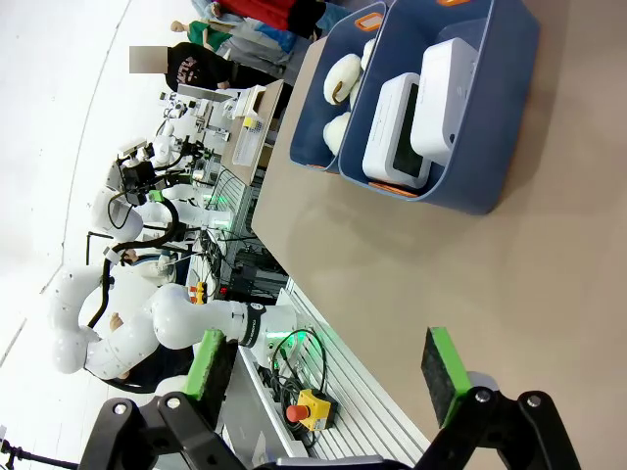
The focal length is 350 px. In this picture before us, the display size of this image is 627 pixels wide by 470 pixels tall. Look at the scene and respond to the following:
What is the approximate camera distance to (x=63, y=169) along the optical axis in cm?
403.0

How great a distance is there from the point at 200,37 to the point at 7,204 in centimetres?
352.2

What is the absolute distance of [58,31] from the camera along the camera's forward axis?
3.549m

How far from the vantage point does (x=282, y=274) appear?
2492mm

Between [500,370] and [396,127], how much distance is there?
0.276 meters

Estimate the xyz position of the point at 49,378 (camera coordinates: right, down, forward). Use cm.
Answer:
(-267.5, 137.9, 268.1)

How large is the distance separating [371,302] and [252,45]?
4.255 m

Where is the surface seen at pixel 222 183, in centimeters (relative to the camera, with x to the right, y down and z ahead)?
(-62.8, -40.0, 236.4)

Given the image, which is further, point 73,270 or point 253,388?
point 253,388

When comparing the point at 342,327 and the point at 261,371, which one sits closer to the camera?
the point at 342,327

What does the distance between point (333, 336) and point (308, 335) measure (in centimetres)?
11.1

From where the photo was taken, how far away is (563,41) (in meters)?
0.263

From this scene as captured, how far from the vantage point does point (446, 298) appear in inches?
14.53

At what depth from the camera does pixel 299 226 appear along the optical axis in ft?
2.472

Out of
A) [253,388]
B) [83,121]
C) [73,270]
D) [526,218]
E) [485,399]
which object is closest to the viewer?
[485,399]

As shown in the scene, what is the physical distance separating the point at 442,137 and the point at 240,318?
730 mm

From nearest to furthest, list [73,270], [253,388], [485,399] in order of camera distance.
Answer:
[485,399] < [73,270] < [253,388]

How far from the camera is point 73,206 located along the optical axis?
13.630 feet

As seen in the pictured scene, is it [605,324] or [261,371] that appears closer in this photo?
[605,324]

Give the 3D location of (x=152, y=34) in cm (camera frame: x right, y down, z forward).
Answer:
(-240.1, -306.9, 425.0)

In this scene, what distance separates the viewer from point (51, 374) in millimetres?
2735

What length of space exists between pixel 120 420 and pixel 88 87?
18.125 ft

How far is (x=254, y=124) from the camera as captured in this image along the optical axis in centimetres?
178.6
